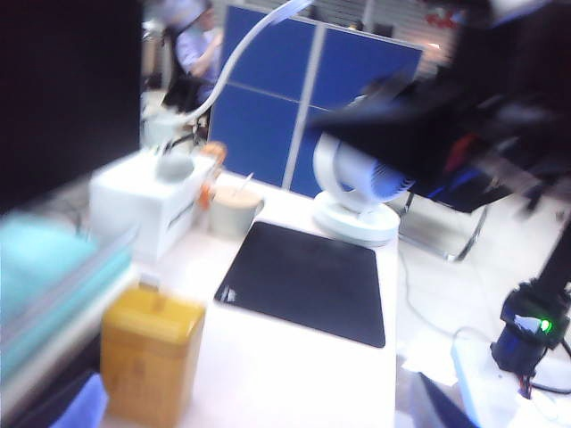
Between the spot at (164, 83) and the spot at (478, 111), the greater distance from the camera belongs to the spot at (164, 83).
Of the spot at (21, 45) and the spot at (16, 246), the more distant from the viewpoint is the spot at (16, 246).
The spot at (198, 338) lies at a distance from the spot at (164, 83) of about 5304 mm.
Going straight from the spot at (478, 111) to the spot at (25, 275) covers 458 mm.
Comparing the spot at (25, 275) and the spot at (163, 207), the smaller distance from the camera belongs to the spot at (25, 275).
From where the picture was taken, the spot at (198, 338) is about 402 mm away.
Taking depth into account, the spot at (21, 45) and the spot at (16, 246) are 239 mm apart.
